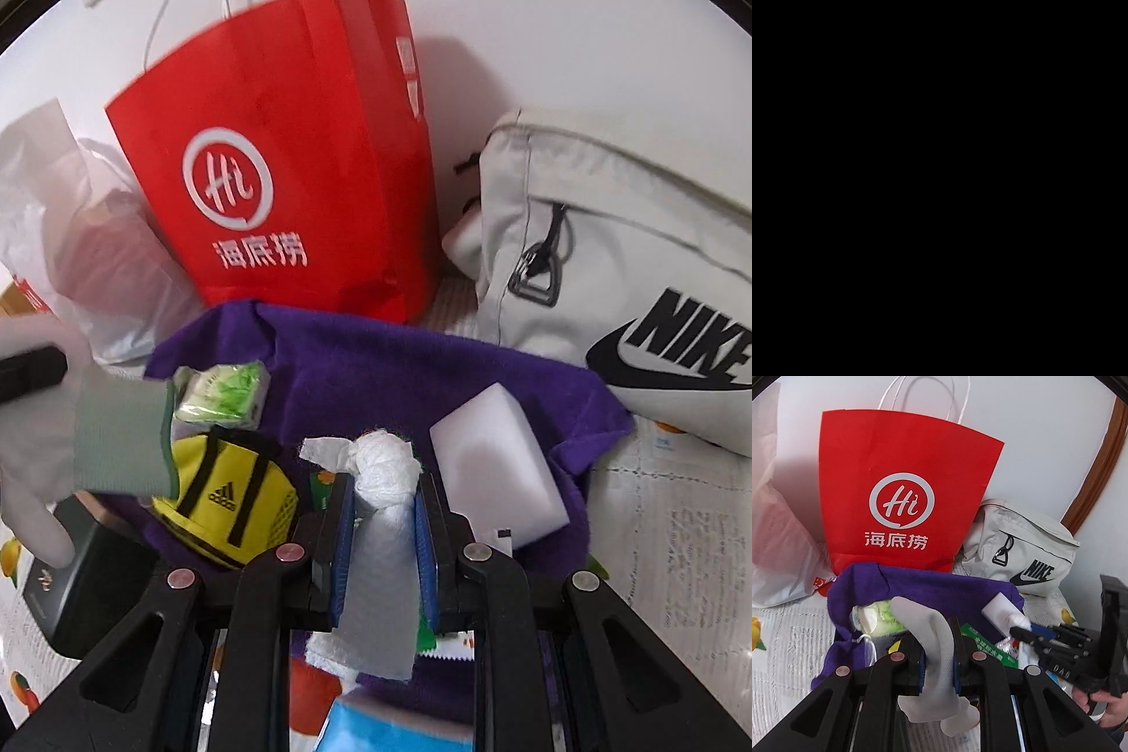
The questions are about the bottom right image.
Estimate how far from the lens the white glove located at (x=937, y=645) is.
Along the camera's viewing axis, the white glove located at (x=937, y=645) is 8.7 cm out.

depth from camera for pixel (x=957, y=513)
From the lens, pixel (x=957, y=513) is about 25.0 cm away.

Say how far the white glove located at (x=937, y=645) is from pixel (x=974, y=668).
As the crow flies, the white glove located at (x=937, y=645) to pixel (x=974, y=668) is 2.5 cm.

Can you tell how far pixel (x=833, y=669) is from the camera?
The estimated depth of pixel (x=833, y=669) from the camera is 15.3 cm.

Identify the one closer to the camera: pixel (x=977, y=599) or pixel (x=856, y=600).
Of pixel (x=977, y=599) and pixel (x=856, y=600), the one in front from the camera's view is pixel (x=856, y=600).

